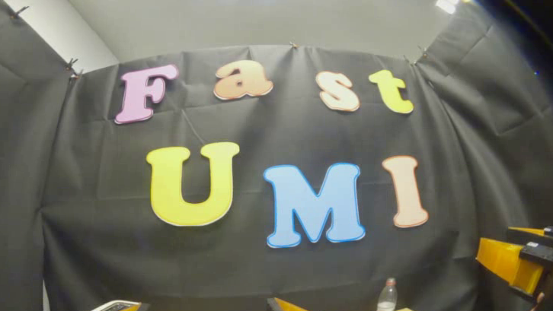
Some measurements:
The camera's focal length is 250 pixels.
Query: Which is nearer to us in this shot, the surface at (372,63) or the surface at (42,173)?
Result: the surface at (42,173)
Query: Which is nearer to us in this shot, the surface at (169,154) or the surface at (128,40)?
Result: the surface at (169,154)
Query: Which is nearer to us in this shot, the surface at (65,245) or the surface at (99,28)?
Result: the surface at (65,245)
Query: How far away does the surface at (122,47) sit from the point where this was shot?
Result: 2.28 m
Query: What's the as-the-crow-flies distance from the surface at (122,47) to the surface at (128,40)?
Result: 0.14 m
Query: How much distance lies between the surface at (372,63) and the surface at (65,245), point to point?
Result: 1.85 m
